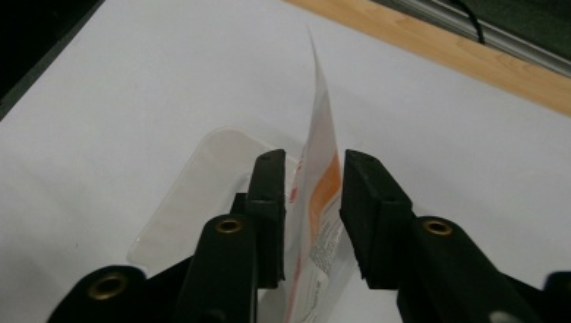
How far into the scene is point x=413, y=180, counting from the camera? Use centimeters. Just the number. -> 31.1
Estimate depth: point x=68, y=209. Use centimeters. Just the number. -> 33.5
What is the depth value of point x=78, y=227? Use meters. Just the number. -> 0.328
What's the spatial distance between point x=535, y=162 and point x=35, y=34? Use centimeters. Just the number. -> 139.5
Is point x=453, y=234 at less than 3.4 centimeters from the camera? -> nope
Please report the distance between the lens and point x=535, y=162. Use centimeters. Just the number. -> 30.6
